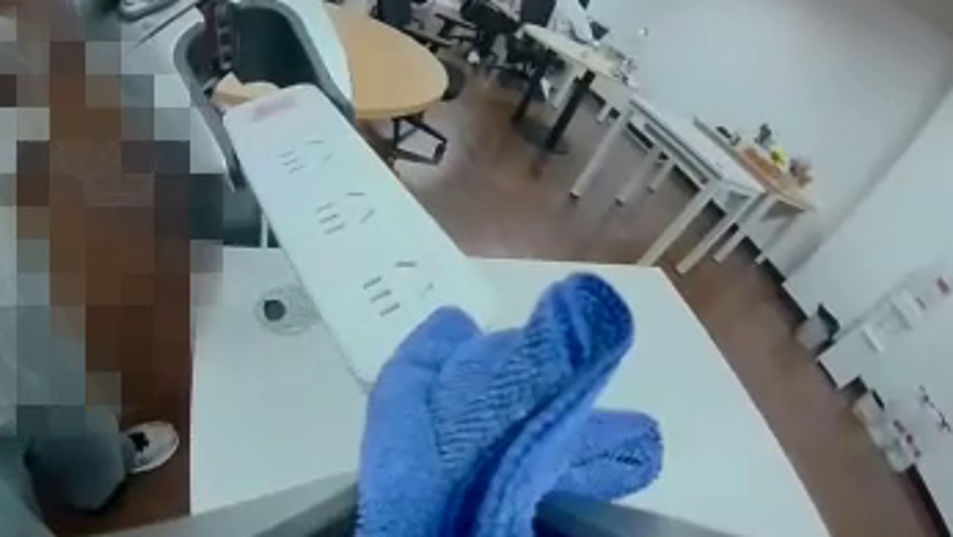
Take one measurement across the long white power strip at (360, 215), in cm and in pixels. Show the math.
Actual span ≈ 5.0 cm
Opposite edges: (289, 256), (404, 190)
Apparent span = √((404 − 289)² + (256 − 190)²) = 133 px
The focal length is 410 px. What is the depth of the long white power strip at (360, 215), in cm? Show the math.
Depth = focal length × actual span / apparent span = 410 × 5.0 / 133 = 15.4 cm
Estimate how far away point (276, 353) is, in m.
0.384
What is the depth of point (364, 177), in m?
0.167
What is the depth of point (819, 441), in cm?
191.2
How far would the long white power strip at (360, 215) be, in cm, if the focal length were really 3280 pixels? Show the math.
Depth = focal length × actual span / apparent span = 3280 × 5.0 / 133 = 123.3 cm
